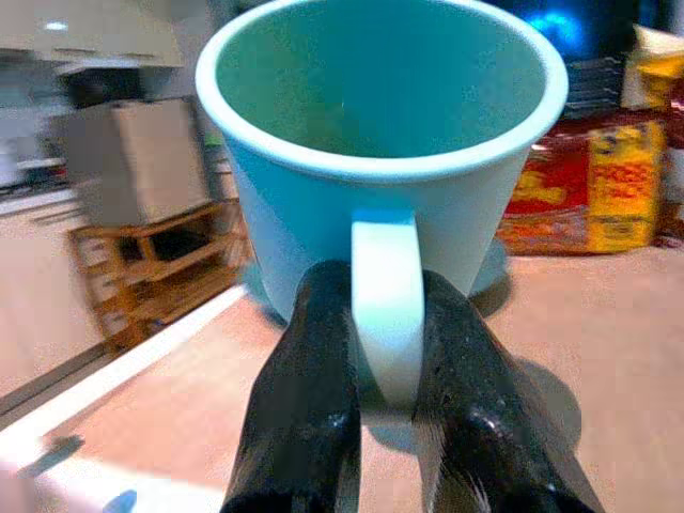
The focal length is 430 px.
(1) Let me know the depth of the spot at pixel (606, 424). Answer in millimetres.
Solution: 197 millimetres.
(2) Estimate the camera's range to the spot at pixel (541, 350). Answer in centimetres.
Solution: 26.1 centimetres.
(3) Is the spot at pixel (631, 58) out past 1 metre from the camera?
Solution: No.
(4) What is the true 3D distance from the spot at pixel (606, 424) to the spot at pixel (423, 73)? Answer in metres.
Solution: 0.178 metres.
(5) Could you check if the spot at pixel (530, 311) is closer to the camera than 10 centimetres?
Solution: No.
